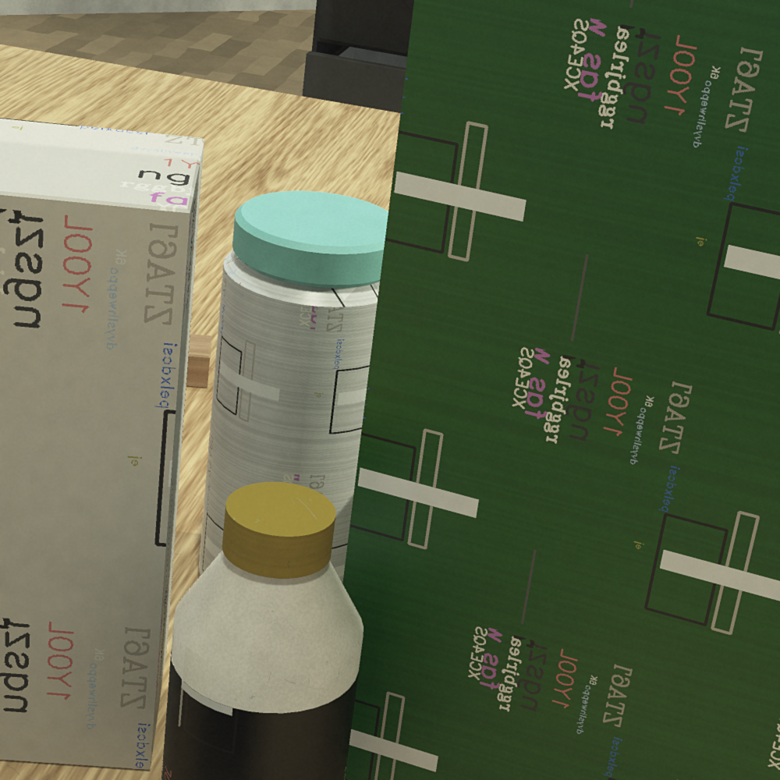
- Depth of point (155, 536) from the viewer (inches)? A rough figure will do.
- Maybe 20 inches.
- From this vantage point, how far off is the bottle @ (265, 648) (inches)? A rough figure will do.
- It's roughly 18 inches from the lens.
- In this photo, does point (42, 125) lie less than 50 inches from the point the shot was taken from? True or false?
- true
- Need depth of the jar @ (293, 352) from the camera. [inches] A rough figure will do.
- It's roughly 23 inches from the lens.
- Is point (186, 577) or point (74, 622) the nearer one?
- It looks like point (74, 622) is nearer.
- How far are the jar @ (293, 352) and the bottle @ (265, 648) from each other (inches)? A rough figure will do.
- Approximately 6 inches.
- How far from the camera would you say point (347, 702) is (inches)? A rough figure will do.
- The camera is 19 inches from point (347, 702).
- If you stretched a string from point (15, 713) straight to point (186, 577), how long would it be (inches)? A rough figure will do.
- That's roughly 5 inches.
